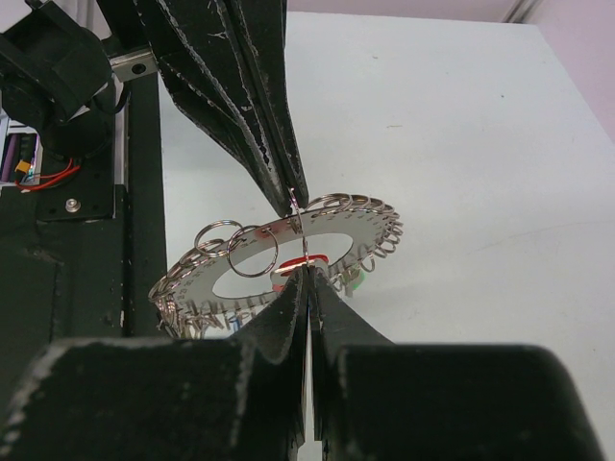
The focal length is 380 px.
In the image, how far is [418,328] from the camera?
409mm

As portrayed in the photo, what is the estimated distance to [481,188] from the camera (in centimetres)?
52.0

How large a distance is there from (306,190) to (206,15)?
7.4 centimetres

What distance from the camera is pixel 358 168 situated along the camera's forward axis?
495 mm

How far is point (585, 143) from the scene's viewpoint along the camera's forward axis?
605 millimetres

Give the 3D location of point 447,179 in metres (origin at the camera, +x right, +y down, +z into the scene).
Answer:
(0.186, -0.074, 0.515)

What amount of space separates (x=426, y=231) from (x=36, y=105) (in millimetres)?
422

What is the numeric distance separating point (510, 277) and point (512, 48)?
0.465 metres

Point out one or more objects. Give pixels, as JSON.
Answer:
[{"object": "large grey metal keyring", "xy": [322, 230]}]

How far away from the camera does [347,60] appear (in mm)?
581

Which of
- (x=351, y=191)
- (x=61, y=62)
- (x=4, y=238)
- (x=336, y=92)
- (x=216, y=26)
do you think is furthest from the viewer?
(x=336, y=92)

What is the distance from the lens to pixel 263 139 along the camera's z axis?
0.478 ft

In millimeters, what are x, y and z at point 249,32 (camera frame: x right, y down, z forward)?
(-22, -71, 131)

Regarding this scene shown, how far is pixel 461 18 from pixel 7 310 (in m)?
0.864

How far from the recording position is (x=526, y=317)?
17.52 inches

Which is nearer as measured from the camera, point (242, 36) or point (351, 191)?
point (242, 36)

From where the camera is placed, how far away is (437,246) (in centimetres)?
46.6

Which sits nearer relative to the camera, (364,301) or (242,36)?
(242,36)
